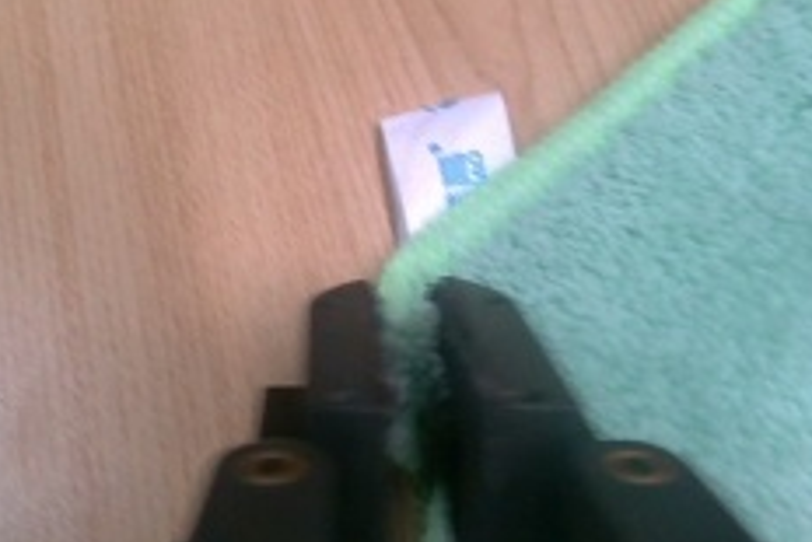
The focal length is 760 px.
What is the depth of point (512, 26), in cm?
13.8
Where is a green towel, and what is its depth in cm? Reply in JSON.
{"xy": [778, 243], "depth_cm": 10.3}
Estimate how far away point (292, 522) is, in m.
0.06
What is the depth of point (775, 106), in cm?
12.1
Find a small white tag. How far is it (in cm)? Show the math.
Position in the image: (449, 141)
Edges: (389, 177), (513, 153)
Size in pixels = sqrt((513 - 389)**2 + (177 - 153)**2) = 126 px
Actual size ~ 2.2 cm
Distance = focal length * actual size / size in pixels = 760 * 2.2 / 126 = 13.3 cm
